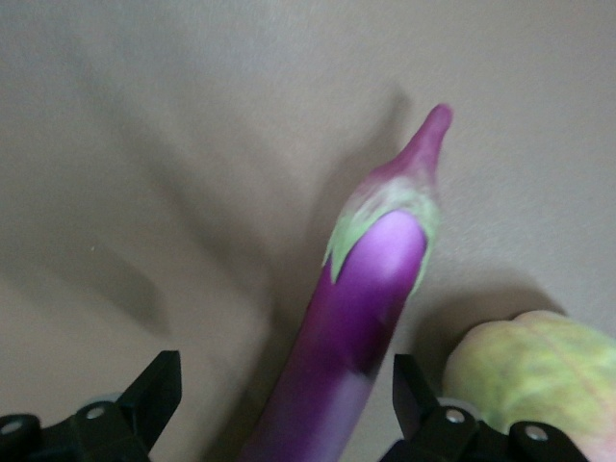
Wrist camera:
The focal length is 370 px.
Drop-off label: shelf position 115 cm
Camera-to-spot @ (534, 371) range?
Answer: About 14.1 cm
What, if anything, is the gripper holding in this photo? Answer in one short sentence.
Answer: The gripper's jaws are open and don't appear to be holding anything.
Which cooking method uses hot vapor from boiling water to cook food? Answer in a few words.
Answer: Steaming
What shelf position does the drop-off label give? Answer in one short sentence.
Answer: The label gives a shelf position of 115 cm.
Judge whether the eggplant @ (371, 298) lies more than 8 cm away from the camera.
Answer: Yes
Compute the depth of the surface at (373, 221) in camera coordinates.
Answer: About 13.0 cm
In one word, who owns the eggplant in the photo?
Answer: Unknown
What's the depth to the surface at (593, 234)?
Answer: About 16.7 cm
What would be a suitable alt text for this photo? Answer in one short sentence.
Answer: A long purple eggplant and a rounded pale green item lie on a plain light surface near two black gripper jaws.
